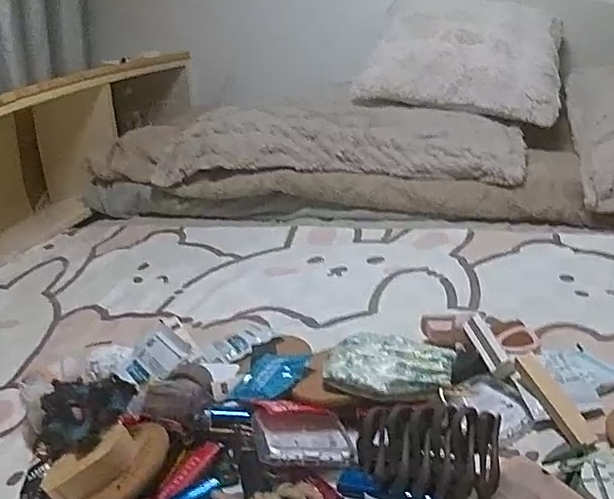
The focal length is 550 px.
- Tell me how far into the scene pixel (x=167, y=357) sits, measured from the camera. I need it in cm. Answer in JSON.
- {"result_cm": 51.6}
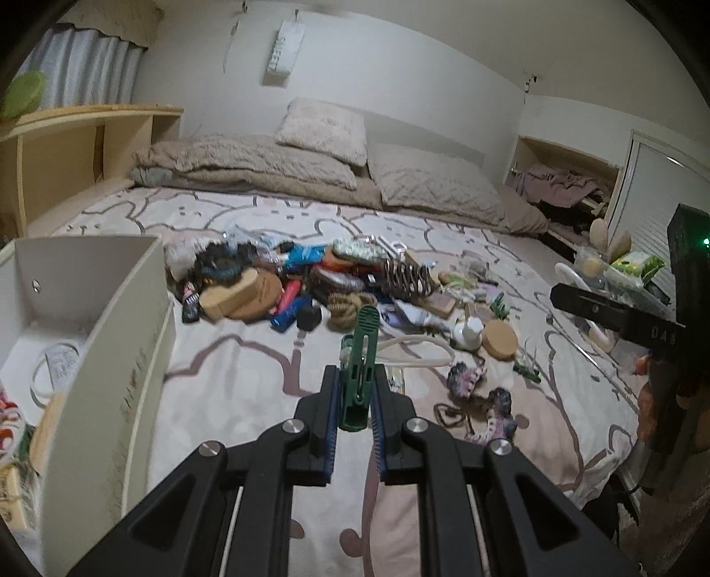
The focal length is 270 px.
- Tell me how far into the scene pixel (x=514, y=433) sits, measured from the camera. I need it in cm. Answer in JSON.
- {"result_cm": 25.2}
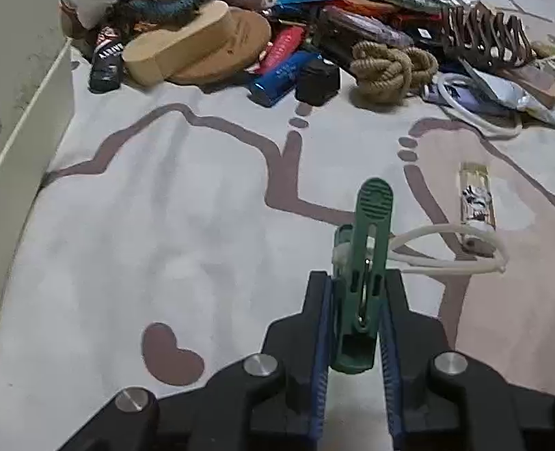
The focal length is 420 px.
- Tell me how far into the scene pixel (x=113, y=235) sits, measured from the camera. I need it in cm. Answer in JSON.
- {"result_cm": 19.1}
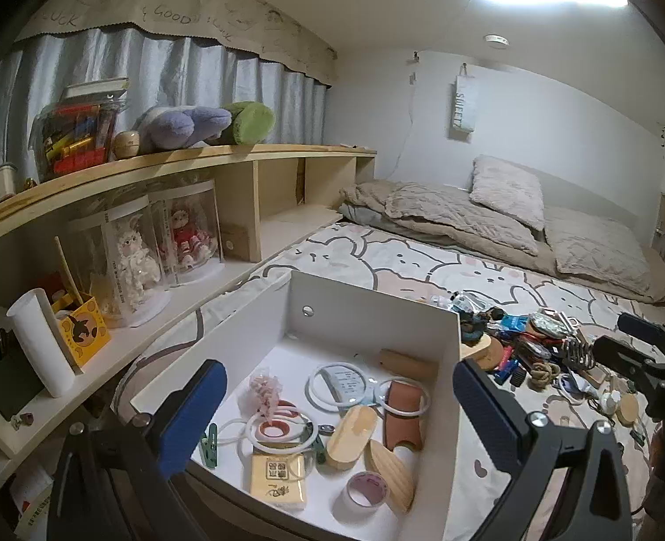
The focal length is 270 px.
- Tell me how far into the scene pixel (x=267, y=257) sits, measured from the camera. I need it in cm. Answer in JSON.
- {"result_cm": 67.6}
